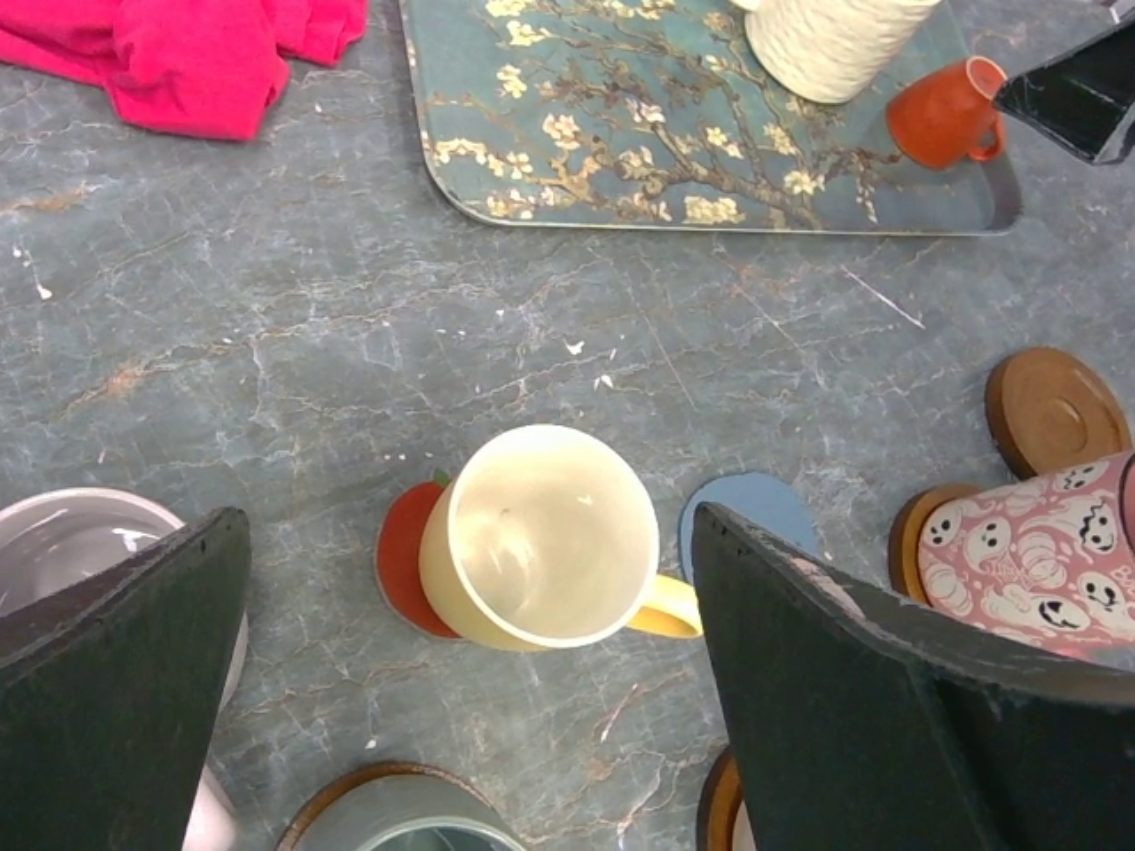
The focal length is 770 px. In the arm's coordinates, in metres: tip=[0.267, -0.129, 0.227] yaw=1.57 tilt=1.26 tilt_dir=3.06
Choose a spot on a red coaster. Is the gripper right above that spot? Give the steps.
Red coaster: pixel (399, 545)
Where the gripper would land: (345, 638)
Gap right in the image ≈ 0.023 m
Gap up in the image ≈ 0.043 m
Image right, in the arm's axes = (cos(yaw), sin(yaw)) = (cos(1.57), sin(1.57)) = (0.001, 1.000)
Image up, in the arm's axes = (-sin(yaw), cos(yaw)) = (-1.000, 0.001)
Move = gap right × image right + gap up × image up = 0.023 × (0.001, 1.000) + 0.043 × (-1.000, 0.001) = (-0.043, 0.023) m
Goal = tip + move = (0.267, -0.129) + (-0.043, 0.023) = (0.224, -0.106) m
Length of the move = √((-0.043)² + 0.023²) = 0.049 m
Lined up (within 0.02 m)? 0.049 ≥ 0.02, so no
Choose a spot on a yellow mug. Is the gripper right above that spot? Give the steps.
Yellow mug: pixel (540, 532)
Where the gripper would land: (345, 638)
Gap right in the image ≈ 0.085 m
Gap up in the image ≈ 0.047 m
Image right, in the arm's axes = (cos(yaw), sin(yaw)) = (cos(1.57), sin(1.57)) = (0.001, 1.000)
Image up, in the arm's axes = (-sin(yaw), cos(yaw)) = (-1.000, 0.001)
Move = gap right × image right + gap up × image up = 0.085 × (0.001, 1.000) + 0.047 × (-1.000, 0.001) = (-0.047, 0.085) m
Goal = tip + move = (0.267, -0.129) + (-0.047, 0.085) = (0.220, -0.044) m
Length of the move = √((-0.047)² + 0.085²) = 0.097 m
Lined up (within 0.02 m)? 0.097 ≥ 0.02, so no
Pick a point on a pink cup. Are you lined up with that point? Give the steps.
Pink cup: pixel (1068, 559)
Where the gripper would land: (345, 638)
Gap right in the image ≈ 0.313 m
Gap up in the image ≈ 0.030 m
Image right, in the arm's axes = (cos(yaw), sin(yaw)) = (cos(1.57), sin(1.57)) = (0.001, 1.000)
Image up, in the arm's axes = (-sin(yaw), cos(yaw)) = (-1.000, 0.001)
Move = gap right × image right + gap up × image up = 0.313 × (0.001, 1.000) + 0.030 × (-1.000, 0.001) = (-0.030, 0.313) m
Goal = tip + move = (0.267, -0.129) + (-0.030, 0.313) = (0.237, 0.184) m
Length of the move = √((-0.030)² + 0.313²) = 0.314 m
Lined up (within 0.02 m)? 0.314 ≥ 0.02, so no
